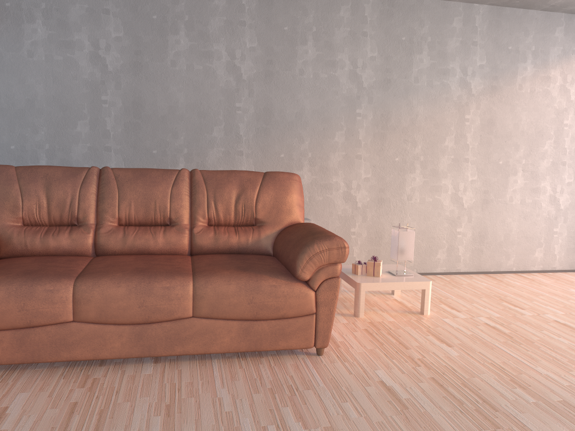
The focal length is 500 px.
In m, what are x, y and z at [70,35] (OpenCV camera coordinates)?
(-1.65, -1.38, 3.80)

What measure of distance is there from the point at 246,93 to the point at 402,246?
1.79 metres

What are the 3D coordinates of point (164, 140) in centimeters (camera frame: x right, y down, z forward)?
(-100, -61, 403)

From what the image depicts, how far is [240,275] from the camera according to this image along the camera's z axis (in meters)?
2.57

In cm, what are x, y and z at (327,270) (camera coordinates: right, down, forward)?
(21, 29, 260)

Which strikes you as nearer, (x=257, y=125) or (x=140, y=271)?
(x=140, y=271)

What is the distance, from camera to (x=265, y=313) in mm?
2547

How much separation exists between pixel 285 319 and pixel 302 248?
0.38m

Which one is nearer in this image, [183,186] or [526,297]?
[183,186]

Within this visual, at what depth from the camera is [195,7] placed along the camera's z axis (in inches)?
156

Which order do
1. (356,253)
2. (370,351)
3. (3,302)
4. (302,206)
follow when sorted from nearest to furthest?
(3,302) → (370,351) → (302,206) → (356,253)

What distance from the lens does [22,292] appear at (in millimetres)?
2302

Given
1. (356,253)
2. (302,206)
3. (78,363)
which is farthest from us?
(356,253)

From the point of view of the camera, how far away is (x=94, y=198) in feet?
9.90

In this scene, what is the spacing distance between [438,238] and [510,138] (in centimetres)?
116

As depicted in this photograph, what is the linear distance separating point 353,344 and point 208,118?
222 centimetres

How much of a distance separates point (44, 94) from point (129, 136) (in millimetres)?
686

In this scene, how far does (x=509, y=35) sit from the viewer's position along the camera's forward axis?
14.9 ft

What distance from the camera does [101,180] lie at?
3.07 meters

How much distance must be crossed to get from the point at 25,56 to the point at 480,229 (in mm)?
4156

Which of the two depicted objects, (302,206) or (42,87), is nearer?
(302,206)

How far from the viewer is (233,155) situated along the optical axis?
4.16 m

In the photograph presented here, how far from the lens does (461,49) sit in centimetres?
447
